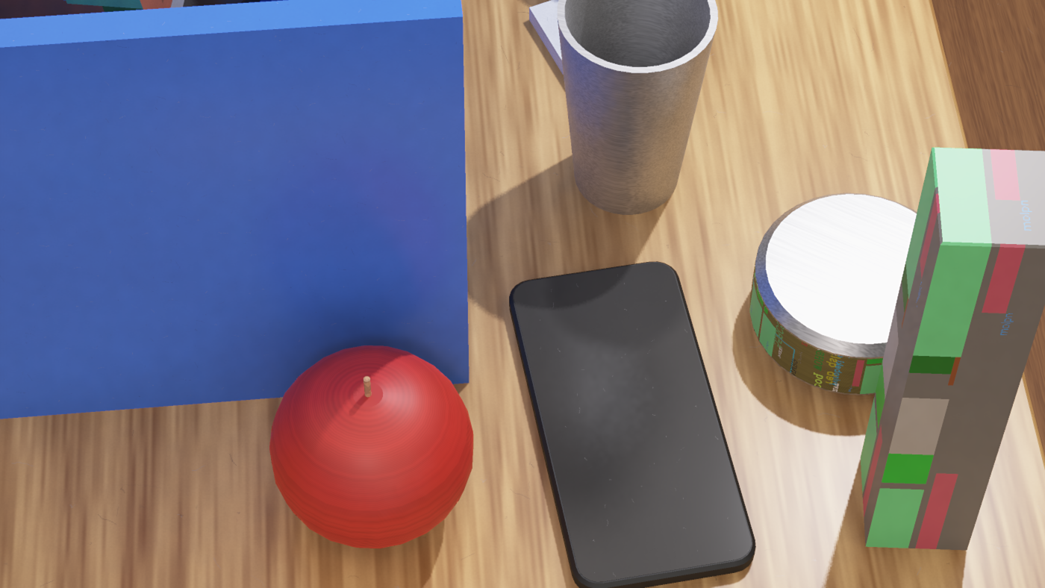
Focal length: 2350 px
depth of the box at 955,346
A) 816 mm B) 2422 mm C) 474 mm D) 1406 mm
Answer: A)
I'd like the distance from the camera to the phone at 629,428.
A) 382 mm B) 950 mm C) 242 mm D) 602 mm
Answer: B)
How much extra depth does the point at 975,92 have over the point at 847,287?
A) 1235 mm B) 407 mm C) 709 mm
Answer: A)
Less than 600 mm between the lens and the point at 147,340?
A) Yes B) No
Answer: B)
closer one? the point at 1028,81 / the can at 831,288
A) the can at 831,288 B) the point at 1028,81
Answer: A)
